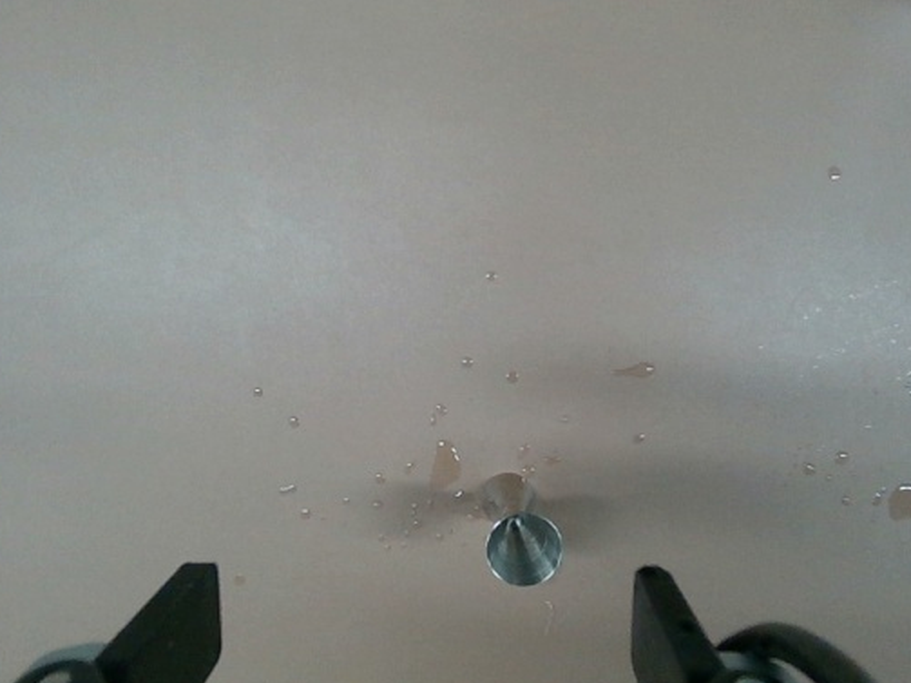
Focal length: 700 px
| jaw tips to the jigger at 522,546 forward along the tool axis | 27.3 cm |
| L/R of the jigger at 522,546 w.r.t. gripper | right |
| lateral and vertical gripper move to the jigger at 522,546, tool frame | 4.2 cm right, 9.3 cm down |
